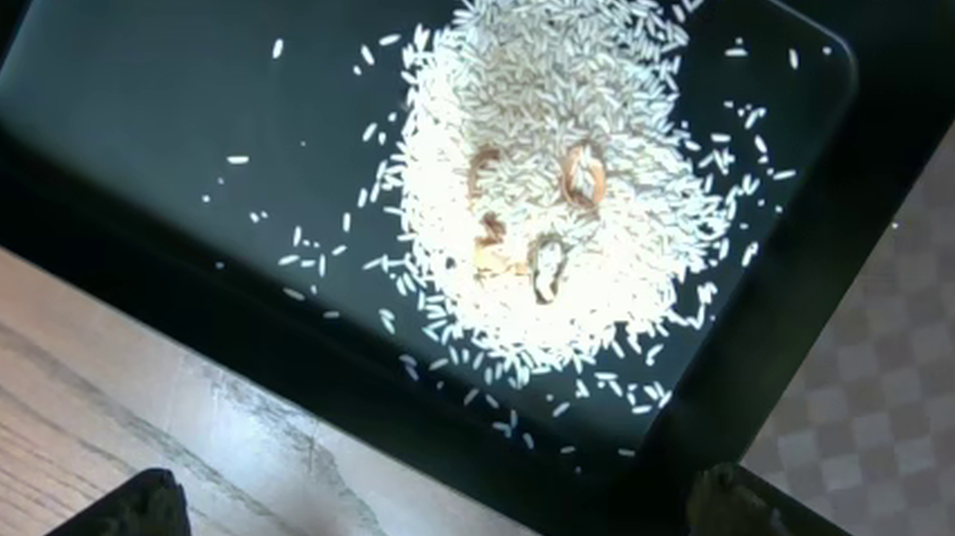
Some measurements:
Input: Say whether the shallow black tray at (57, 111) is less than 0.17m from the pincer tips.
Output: No.
